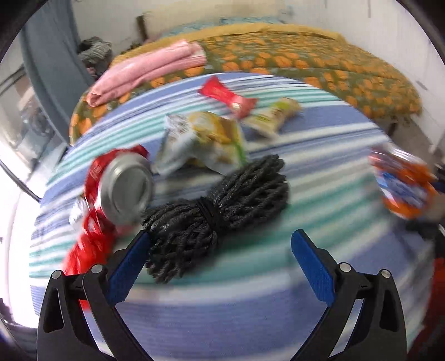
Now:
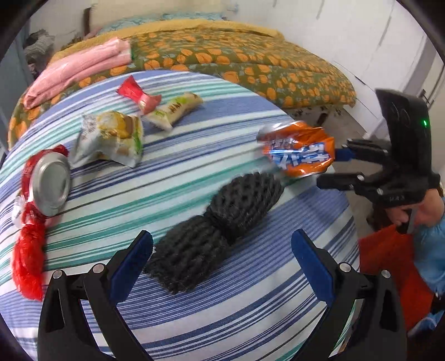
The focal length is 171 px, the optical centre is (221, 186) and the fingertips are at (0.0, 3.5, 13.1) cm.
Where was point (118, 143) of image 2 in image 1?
[217, 149]
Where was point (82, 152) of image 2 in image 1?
[171, 155]
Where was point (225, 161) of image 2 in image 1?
[336, 179]
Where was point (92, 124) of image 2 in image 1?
[182, 124]
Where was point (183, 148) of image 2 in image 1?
[291, 159]
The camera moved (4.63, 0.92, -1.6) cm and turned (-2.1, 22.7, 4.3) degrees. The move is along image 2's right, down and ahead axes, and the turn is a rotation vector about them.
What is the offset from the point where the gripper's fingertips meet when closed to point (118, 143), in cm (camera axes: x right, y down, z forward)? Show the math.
In image 1: (217, 149)
Lens distortion: too large to triangulate
Depth by eye ≈ 15.5 cm
Right of the camera ≈ -11.2 cm
Down from the camera ≈ -4.6 cm
From the fingertips = (right, down, depth) - fingertips = (-11.2, -4.6, 15.5) - (0.0, 3.5, 13.1) = (-11.2, -8.1, 2.4) cm
Between the fingers? no
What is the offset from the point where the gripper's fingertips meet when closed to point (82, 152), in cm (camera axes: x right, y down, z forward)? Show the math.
In image 1: (171, 155)
Lens distortion: too large to triangulate
Depth by eye ≈ 12.9 cm
Right of the camera ≈ -14.3 cm
Down from the camera ≈ -3.5 cm
From the fingertips = (right, down, depth) - fingertips = (-14.3, -3.5, 12.9) - (0.0, 3.5, 13.1) = (-14.3, -7.0, -0.2) cm
Between the fingers? no
